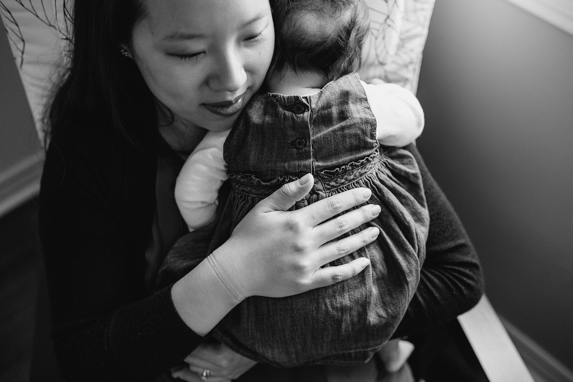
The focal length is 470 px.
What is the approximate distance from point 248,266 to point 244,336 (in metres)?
0.13

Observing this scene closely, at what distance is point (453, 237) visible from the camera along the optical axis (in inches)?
36.3

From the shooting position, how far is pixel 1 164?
1750mm

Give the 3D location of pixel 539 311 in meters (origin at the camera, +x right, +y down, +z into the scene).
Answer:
(0.69, 0.33, 1.27)

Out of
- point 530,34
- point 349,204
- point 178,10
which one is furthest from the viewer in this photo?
point 530,34

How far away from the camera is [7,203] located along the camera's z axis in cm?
181

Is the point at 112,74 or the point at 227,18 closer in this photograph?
the point at 227,18

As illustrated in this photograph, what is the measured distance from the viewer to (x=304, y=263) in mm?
737

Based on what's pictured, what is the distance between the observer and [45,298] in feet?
3.57

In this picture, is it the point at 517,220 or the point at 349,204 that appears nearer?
the point at 349,204

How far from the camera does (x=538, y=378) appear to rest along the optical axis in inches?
52.9

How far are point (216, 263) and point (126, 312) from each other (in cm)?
19

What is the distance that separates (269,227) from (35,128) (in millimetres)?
763

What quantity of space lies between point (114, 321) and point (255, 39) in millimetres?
521

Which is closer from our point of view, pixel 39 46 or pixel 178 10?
pixel 178 10

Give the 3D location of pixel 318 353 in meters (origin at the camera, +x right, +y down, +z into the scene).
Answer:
(0.05, 0.27, 0.77)

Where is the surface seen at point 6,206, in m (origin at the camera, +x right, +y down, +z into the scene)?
(-1.09, 0.06, 1.81)

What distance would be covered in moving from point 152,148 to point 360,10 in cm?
45

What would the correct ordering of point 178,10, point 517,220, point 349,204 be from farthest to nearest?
point 517,220, point 349,204, point 178,10

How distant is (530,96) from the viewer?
105cm

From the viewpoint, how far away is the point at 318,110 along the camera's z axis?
2.45 feet

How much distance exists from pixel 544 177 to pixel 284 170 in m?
0.71

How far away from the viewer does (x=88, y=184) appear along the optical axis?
82cm
